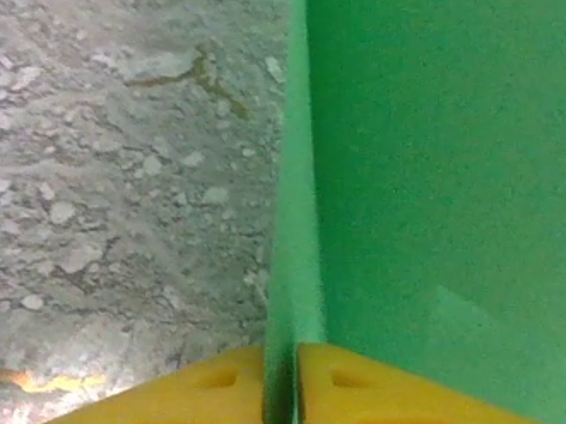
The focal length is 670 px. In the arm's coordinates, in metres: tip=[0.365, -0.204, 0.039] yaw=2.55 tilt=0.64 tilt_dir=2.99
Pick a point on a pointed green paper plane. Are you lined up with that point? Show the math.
Pointed green paper plane: pixel (549, 86)
Where the gripper would land if it went straight down: (205, 319)
Gap right in the image ≈ 0.025 m
Gap up in the image ≈ 0.041 m
Image right, in the arm's axes = (cos(yaw), sin(yaw)) = (cos(2.55), sin(2.55)) = (-0.830, 0.558)
Image up, in the arm's axes = (-sin(yaw), cos(yaw)) = (-0.558, -0.830)
Move = gap right × image right + gap up × image up = 0.025 × (-0.830, 0.558) + 0.041 × (-0.558, -0.830) = (-0.044, -0.020) m
New position = tip + move = (0.365, -0.204) + (-0.044, -0.020) = (0.321, -0.224) m
Distance to move = √((-0.044)² + (-0.020)²) = 0.048 m
Lined up (within 0.02 m)? 0.048 ≥ 0.02, so no
